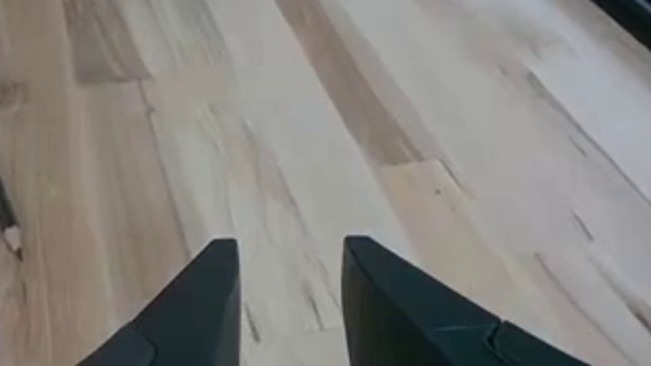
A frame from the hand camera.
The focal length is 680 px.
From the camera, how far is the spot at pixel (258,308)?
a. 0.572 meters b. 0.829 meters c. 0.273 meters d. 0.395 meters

c

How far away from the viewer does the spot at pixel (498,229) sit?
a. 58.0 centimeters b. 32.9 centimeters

b

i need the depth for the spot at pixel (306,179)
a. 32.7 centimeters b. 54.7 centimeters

a

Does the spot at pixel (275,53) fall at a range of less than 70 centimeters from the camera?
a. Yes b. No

a

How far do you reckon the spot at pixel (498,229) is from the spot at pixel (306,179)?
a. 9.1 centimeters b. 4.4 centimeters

a

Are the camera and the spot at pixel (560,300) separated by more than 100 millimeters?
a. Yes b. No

a

